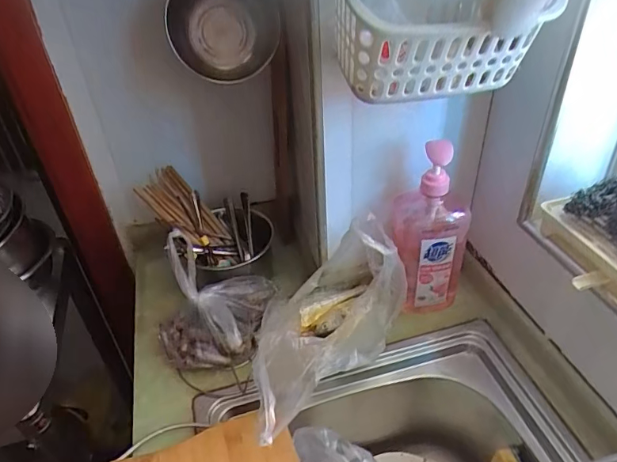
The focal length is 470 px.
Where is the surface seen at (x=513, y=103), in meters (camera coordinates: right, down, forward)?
(0.261, -0.163, 0.600)

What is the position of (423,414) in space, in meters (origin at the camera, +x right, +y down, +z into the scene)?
(0.167, 0.269, 0.687)

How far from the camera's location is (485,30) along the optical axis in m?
0.44

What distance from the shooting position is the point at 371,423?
701 millimetres

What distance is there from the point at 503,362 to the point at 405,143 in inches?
14.14

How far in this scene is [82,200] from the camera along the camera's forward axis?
2.705 ft

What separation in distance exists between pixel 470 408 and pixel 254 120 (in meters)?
0.59

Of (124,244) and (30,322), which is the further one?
(124,244)

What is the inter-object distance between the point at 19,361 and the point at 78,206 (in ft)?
0.94

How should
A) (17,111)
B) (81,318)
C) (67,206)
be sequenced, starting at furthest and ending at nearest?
(81,318)
(67,206)
(17,111)

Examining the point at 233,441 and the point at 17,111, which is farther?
the point at 17,111

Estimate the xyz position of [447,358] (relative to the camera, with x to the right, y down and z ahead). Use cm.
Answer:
(19.8, 18.3, 67.4)

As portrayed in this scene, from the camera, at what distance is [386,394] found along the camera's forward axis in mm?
664

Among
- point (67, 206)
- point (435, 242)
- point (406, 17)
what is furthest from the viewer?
point (67, 206)

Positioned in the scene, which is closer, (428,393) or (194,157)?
(428,393)

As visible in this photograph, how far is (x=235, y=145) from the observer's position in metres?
0.95

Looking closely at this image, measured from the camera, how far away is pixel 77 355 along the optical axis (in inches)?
44.12

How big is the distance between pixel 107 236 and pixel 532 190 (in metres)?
0.72

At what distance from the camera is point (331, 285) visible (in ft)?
2.38

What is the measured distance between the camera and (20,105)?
0.71 meters

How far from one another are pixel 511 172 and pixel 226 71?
1.530 feet

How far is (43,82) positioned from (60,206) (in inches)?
10.76

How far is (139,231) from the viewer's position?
88.3 centimetres
